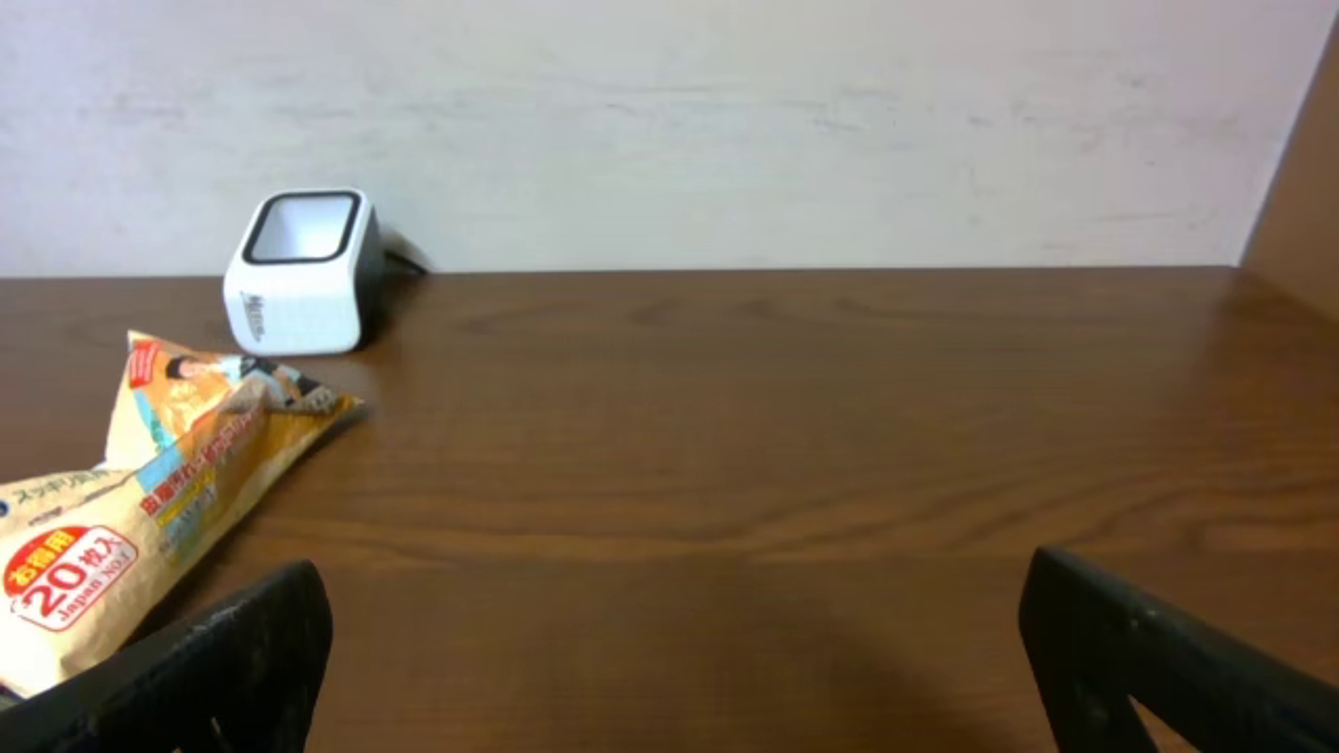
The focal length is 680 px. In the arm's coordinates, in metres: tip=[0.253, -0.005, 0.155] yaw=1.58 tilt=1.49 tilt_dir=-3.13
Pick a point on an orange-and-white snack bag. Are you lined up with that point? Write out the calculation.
Orange-and-white snack bag: at (147, 526)
Going straight down, the gripper lands: below the picture
Gap right in the picture ~ -0.213 m
Gap up in the picture ~ 0.141 m
Picture right, in the arm's axes = (cos(yaw), sin(yaw)) = (cos(1.58), sin(1.58)) = (-0.009, 1.000)
Picture up, in the arm's axes = (-sin(yaw), cos(yaw)) = (-1.000, -0.009)
Move = gap right * picture right + gap up * picture up = -0.213 * (-0.009, 1.000) + 0.141 * (-1.000, -0.009) = (-0.139, -0.214) m
Target = tip + move = (0.253, -0.005) + (-0.139, -0.214) = (0.114, -0.219) m
Distance to move = sqrt((-0.139)**2 + (-0.214)**2) = 0.255 m
Lined up (within 0.02 m)? 0.255 >= 0.02, so no
